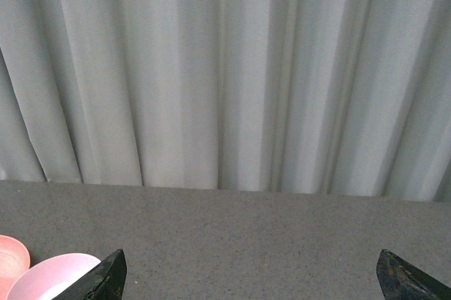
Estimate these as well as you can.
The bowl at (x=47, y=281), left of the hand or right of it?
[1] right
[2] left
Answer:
2
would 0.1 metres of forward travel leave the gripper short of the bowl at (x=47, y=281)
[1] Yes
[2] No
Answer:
1
